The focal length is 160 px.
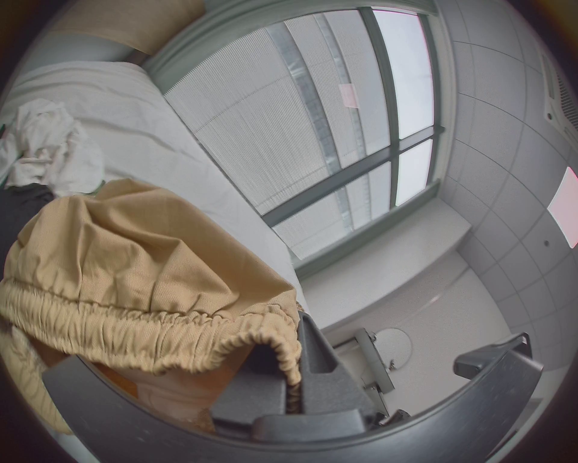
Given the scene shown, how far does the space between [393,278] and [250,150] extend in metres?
2.157

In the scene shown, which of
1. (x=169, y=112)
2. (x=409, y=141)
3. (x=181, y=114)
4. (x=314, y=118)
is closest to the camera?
(x=169, y=112)

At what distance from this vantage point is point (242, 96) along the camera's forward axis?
82.4 cm

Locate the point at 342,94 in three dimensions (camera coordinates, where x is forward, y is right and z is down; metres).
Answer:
(0.975, 0.444, -1.117)

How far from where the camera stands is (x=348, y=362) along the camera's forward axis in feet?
6.130

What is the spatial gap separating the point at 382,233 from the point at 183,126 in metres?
2.516

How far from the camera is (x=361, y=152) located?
4.608 feet

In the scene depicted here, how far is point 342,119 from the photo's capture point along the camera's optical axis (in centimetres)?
113.4

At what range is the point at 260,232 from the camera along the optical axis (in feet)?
3.776

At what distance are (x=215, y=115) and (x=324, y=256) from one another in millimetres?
1878

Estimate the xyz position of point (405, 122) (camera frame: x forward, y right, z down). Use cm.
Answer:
(124.5, 130.5, -120.9)

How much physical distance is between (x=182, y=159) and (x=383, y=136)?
70.00 inches

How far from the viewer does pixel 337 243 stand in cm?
197.2

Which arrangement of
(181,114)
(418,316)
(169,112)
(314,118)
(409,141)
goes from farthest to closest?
(418,316) → (409,141) → (314,118) → (181,114) → (169,112)

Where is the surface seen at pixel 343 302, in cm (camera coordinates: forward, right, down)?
(184.5, 71.9, 91.9)

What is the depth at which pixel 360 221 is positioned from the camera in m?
1.989

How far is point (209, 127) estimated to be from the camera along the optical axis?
0.893m

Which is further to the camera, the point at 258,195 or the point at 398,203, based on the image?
the point at 398,203

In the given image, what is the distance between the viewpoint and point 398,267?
5.830 feet

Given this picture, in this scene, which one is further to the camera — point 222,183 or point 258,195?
point 258,195

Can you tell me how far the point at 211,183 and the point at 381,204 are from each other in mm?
2060

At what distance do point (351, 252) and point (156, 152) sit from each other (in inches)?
90.16
